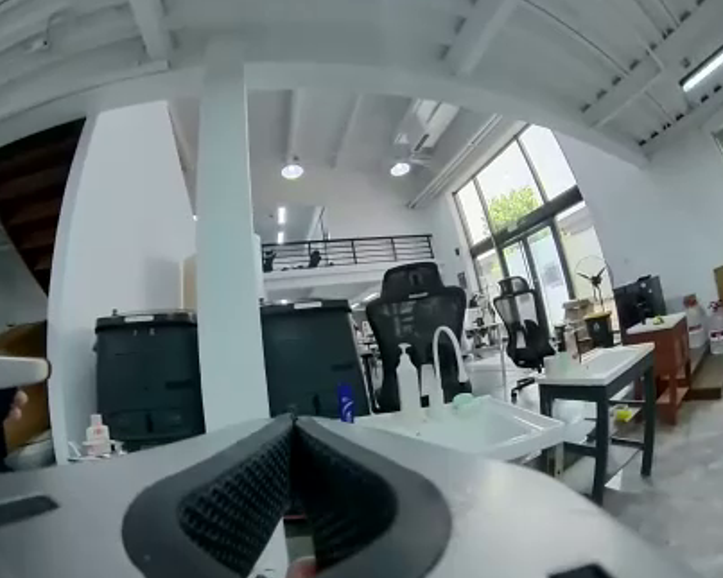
Relative to the camera, pixel (383, 223) sits at a depth of 786 cm.
The estimated depth of pixel (318, 392) from the camera is 121 cm.
Pixel (427, 279) has a depth from the camera of 143 cm.
distance from pixel (508, 306) to pixel (318, 392) is roughly 223 cm
Seen from the camera, pixel (508, 306) lies further off than pixel (286, 399) by about 153 cm.
The actual distance between pixel (427, 279) and pixel (286, 399) is close to 91 cm.
The vector from pixel (209, 122) to pixel (383, 223) has a length of 710 cm.
The camera sees pixel (61, 239) at a depth of 83 cm.
